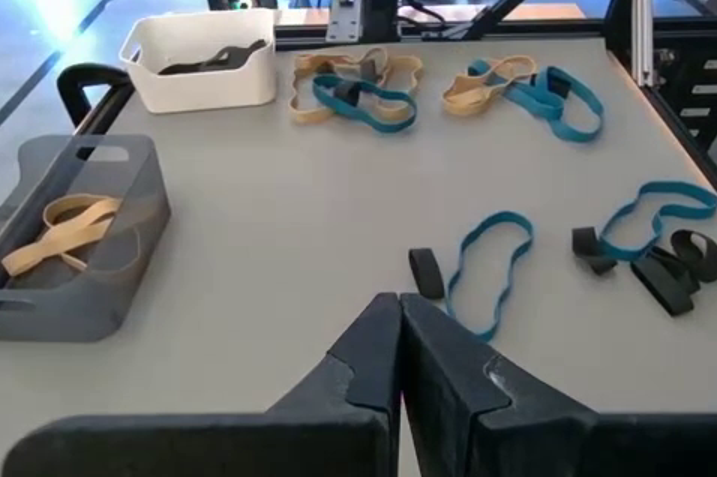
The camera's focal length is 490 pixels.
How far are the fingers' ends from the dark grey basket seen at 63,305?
34.6 cm.
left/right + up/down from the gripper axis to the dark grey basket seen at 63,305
Left by 23.0 cm, then down by 12.1 cm.
